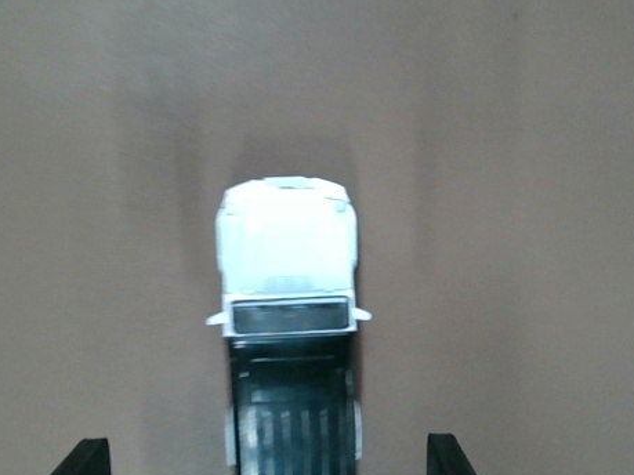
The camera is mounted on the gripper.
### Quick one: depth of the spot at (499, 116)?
Around 0.222 meters.

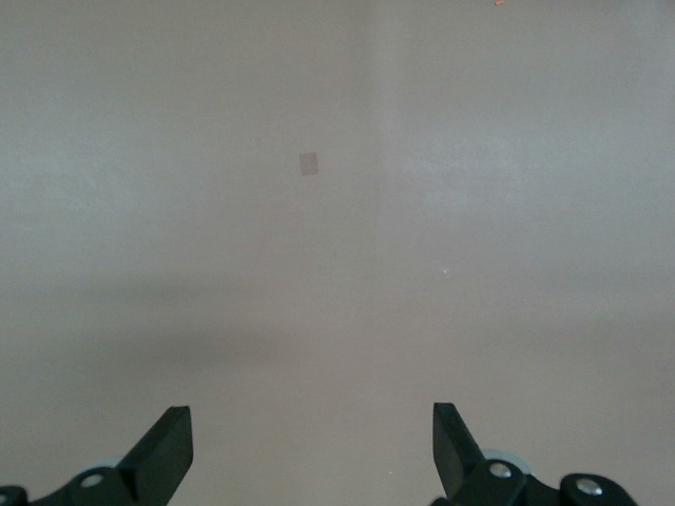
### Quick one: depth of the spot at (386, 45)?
Around 0.547 meters.

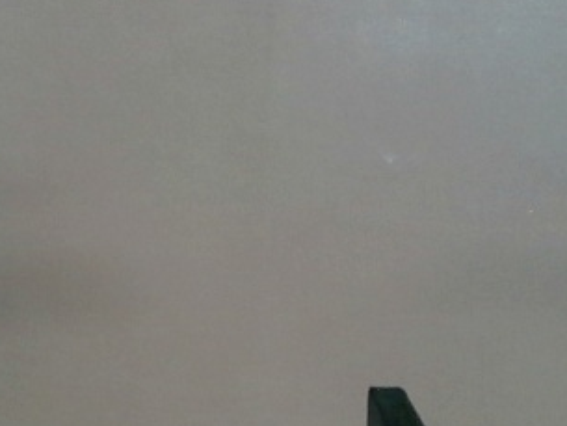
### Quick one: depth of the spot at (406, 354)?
Around 0.642 meters.

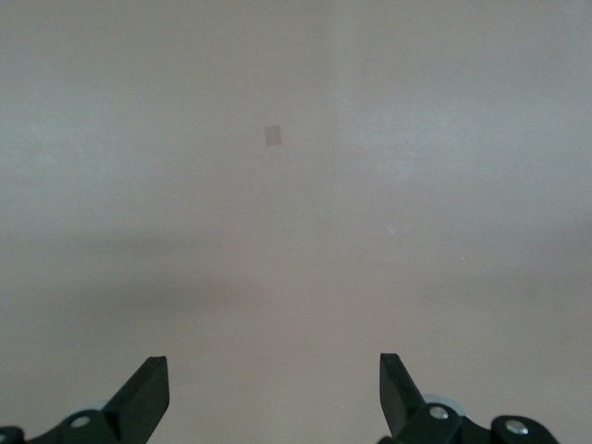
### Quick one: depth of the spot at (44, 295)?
Around 0.570 meters.

